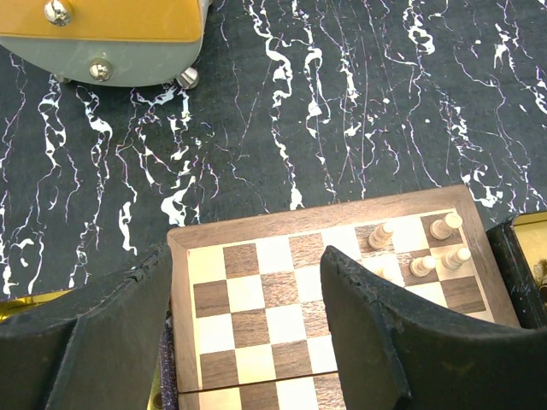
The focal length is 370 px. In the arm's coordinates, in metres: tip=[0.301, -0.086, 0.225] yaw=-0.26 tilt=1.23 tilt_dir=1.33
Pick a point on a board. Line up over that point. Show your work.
Board: pixel (248, 309)
Going straight down, the gripper lands at: (260, 301)
Offset right in the image ≈ -0.011 m
Offset up in the image ≈ -0.007 m
Image right, in the arm's axes = (cos(yaw), sin(yaw)) = (cos(-0.26), sin(-0.26)) = (0.966, -0.257)
Image up, in the arm's axes = (-sin(yaw), cos(yaw)) = (0.257, 0.966)
Move = offset right × image right + offset up × image up = -0.011 × (0.966, -0.257) + (-0.007) × (0.257, 0.966) = (-0.012, -0.004) m
Goal = tip + move = (0.301, -0.086) + (-0.012, -0.004) = (0.289, -0.090) m
Length of the move = √((-0.012)² + (-0.004)²) = 0.013 m
Already lined up (within 0.02 m)? 0.013 < 0.02, so yes
